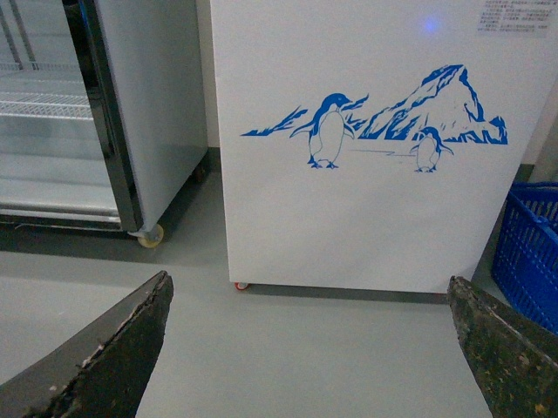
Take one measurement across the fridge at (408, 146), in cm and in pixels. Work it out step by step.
True size ≈ 47.7 cm
Endpoints: (221, 146), (526, 146)
Size in pixels = 526 - 221 = 305 px
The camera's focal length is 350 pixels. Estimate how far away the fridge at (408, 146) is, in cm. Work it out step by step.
Distance from the camera = focal length · true size / size in pixels = 350 · 47.7 / 305 = 54.7 cm
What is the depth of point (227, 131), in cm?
56.0
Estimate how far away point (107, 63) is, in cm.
59.0
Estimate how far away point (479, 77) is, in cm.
49.1
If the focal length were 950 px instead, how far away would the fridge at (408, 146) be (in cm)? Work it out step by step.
Distance from the camera = focal length · true size / size in pixels = 950 · 47.7 / 305 = 148.6 cm
